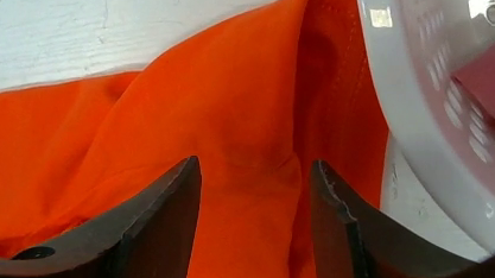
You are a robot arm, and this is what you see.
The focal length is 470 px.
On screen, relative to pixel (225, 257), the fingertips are higher.
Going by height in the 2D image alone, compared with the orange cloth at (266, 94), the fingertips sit lower.
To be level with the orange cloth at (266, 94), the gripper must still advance 4 cm.
